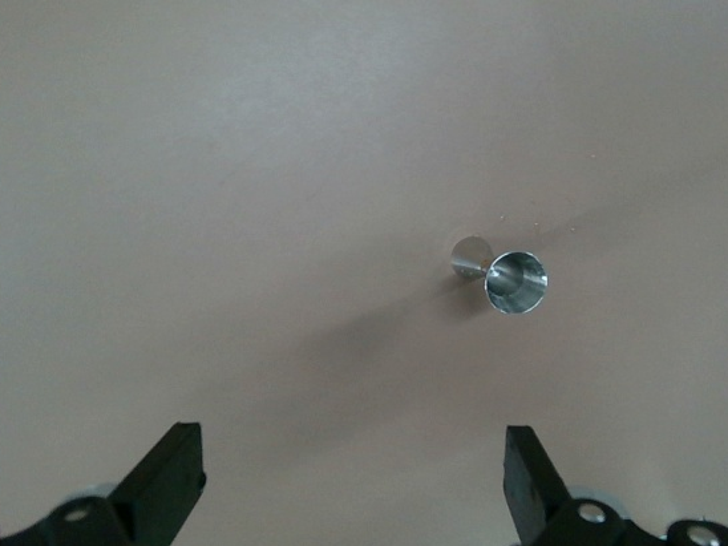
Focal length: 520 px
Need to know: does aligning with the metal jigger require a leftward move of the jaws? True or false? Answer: False.
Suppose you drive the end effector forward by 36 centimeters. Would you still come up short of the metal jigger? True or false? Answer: False.
